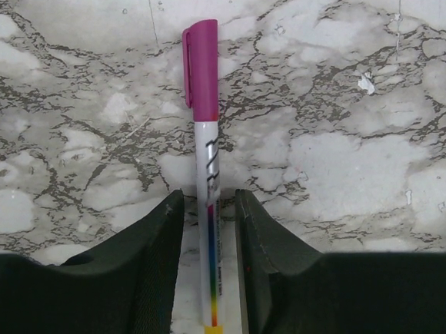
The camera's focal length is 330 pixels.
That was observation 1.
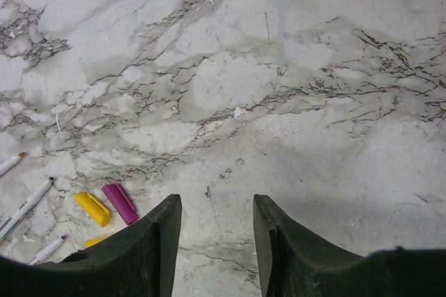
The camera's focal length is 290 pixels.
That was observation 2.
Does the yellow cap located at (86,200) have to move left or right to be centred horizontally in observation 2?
right
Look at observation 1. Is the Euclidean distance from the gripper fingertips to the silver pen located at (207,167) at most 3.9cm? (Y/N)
Y
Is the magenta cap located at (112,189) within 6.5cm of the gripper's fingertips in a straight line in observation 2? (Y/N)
N
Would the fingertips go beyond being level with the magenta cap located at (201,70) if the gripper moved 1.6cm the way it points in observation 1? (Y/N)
N
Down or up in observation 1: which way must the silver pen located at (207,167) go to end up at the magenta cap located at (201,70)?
up
